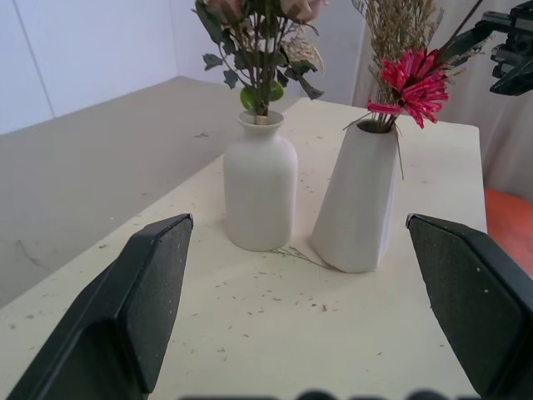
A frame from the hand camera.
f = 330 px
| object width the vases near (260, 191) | 7.6 centimeters. |
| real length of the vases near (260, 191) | 13.9 centimeters. |
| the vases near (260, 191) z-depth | 31.6 centimeters. |
